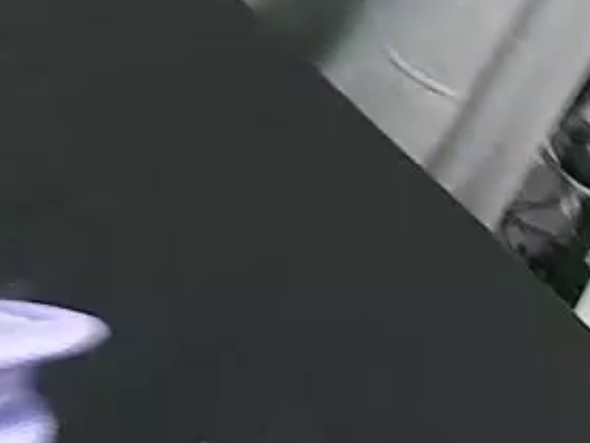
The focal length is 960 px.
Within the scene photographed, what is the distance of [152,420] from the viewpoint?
1.274 feet

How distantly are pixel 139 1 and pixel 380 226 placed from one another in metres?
0.17

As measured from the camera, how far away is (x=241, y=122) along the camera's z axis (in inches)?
19.35

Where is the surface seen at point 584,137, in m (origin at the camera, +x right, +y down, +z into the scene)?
(0.508, -0.146, 1.706)

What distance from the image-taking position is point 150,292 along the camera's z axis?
419 millimetres

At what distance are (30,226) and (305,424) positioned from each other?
0.478ft

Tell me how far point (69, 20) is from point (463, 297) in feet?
0.78

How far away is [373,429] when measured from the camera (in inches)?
17.00

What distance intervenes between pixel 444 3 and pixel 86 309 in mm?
372

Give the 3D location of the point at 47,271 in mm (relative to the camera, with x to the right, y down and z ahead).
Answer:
(-103, 21, 404)

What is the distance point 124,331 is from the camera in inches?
15.92

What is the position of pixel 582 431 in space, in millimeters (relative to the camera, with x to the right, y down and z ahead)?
(148, 108, 484)

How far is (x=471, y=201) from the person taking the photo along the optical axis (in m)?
0.80

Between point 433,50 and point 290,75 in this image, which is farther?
point 433,50

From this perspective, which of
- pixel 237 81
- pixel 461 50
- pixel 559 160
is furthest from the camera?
pixel 559 160

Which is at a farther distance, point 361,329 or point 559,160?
point 559,160

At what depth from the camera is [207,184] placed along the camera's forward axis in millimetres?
463

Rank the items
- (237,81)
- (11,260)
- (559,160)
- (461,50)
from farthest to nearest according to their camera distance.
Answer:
(559,160), (461,50), (237,81), (11,260)

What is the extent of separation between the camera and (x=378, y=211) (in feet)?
1.64

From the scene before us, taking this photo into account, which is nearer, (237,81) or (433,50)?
(237,81)

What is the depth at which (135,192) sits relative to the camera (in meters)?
0.44

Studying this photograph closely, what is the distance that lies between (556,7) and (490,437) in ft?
1.11

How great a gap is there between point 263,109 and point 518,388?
193 mm
